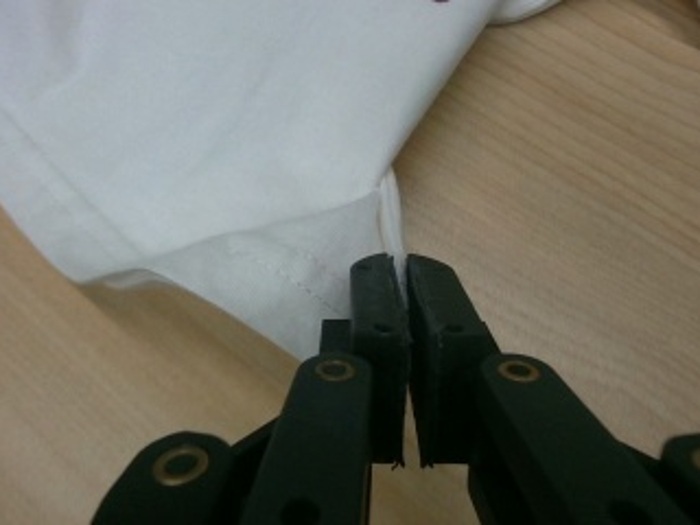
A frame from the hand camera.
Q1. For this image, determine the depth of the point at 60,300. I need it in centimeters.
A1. 14.8 cm

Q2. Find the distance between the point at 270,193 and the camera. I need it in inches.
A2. 5.3 in

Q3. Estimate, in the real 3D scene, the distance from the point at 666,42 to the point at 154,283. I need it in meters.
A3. 0.180 m

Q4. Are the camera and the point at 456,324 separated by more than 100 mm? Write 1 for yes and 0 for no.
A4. 0

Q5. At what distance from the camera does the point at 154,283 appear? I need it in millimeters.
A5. 145 mm

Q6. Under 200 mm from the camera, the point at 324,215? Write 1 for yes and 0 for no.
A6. 1

